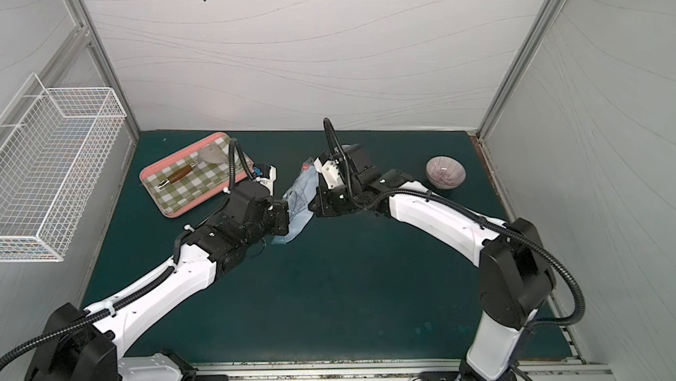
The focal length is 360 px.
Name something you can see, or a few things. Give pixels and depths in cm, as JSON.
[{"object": "striped ceramic bowl", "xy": [444, 172], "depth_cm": 111.6}, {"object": "wooden handled spatula", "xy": [211, 152], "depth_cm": 115.7}, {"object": "white wire basket", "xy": [55, 144], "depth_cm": 77.0}]
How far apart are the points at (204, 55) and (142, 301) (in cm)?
75.8
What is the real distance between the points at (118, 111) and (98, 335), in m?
0.511
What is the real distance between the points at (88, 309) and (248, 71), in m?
0.801
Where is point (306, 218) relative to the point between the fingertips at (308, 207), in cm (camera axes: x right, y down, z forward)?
-0.5, 2.4, -1.1
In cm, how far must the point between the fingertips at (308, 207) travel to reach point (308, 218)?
3.2
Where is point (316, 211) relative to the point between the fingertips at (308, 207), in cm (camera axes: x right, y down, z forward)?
1.4, -0.2, -9.5
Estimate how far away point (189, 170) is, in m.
1.108
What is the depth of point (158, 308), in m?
0.480
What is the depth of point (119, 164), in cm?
118.0
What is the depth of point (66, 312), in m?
0.432
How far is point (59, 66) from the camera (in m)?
0.822
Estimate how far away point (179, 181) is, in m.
1.101
